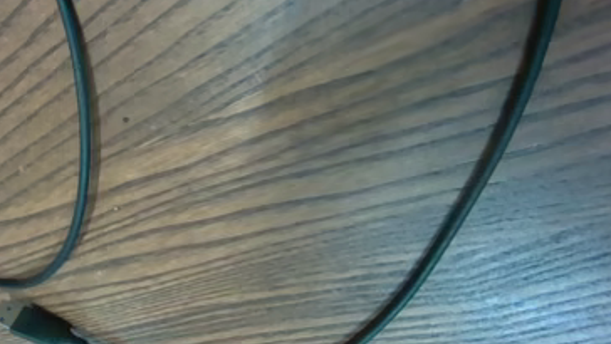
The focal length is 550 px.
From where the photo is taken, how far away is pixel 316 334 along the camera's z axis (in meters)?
0.21

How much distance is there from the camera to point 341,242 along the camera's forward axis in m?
0.19

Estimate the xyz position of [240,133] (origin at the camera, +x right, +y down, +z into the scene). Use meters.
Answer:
(-0.022, -0.013, 0.185)

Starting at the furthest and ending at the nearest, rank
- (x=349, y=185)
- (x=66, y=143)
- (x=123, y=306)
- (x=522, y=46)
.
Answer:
(x=123, y=306) → (x=66, y=143) → (x=349, y=185) → (x=522, y=46)

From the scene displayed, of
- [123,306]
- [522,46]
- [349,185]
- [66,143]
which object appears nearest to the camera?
[522,46]

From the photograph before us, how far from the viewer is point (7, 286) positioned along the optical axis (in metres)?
0.25

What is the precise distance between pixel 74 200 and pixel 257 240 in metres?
0.08

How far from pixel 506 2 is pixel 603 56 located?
2.8cm

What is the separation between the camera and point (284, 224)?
0.20m

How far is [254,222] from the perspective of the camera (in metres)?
0.20

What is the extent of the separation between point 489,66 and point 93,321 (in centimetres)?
20.2

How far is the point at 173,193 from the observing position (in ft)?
0.67

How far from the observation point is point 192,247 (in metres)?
0.21

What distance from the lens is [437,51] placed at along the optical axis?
158 mm

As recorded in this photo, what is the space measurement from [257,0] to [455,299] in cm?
11.7

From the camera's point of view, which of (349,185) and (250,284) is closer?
(349,185)

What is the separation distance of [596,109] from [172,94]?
0.414 ft

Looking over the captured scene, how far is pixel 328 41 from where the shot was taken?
0.540 ft

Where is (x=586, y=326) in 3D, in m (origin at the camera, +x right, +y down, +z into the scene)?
(0.088, 0.049, 0.181)

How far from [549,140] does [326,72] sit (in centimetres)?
6.5

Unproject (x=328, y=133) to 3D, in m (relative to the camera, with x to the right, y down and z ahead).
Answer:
(0.007, -0.012, 0.177)

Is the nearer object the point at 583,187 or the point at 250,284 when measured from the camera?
the point at 583,187

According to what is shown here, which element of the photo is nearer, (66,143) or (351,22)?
(351,22)
